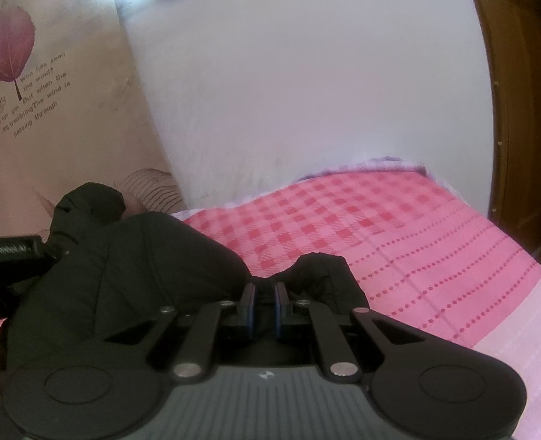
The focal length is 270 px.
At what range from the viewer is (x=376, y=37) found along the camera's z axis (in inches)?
10.91

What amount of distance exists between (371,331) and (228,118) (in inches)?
11.92

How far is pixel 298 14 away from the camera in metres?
0.26

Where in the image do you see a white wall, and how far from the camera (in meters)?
(287, 97), 0.309 meters

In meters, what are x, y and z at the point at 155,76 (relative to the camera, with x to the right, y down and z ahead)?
(-0.142, -0.179, 0.275)

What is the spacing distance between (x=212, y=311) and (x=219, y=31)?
31.5 cm

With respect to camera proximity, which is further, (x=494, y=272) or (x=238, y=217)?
(x=238, y=217)

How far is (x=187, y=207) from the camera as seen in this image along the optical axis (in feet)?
1.19

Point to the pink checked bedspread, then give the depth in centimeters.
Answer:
(340, 222), 26.1 centimeters

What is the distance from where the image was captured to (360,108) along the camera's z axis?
32.4 cm

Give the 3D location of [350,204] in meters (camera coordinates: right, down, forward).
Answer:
(0.087, -0.017, 0.283)

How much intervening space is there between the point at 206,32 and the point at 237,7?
50mm

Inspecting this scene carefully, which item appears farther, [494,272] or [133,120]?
[133,120]

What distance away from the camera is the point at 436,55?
28.9 centimetres

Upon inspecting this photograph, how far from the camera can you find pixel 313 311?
8.7 cm

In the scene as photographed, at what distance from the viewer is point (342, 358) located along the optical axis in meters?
0.06

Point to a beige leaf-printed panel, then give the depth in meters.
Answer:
[55, 115], 0.242 meters

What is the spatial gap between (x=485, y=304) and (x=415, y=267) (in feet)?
0.21

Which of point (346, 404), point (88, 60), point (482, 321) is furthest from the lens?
point (88, 60)

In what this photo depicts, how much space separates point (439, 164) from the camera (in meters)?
0.38
